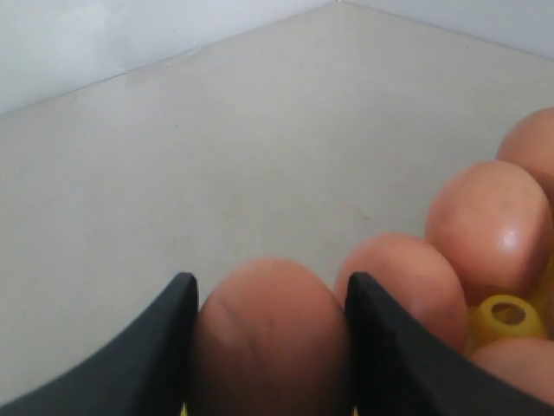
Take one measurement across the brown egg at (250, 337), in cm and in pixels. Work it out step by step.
Physical size ≈ 3.7 cm
Edge pixels: (194, 337), (349, 337)
Size in the image = 349 - 194 = 155 px
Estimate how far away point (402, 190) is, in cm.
26.6
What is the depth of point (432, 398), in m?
0.06
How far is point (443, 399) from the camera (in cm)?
6.4
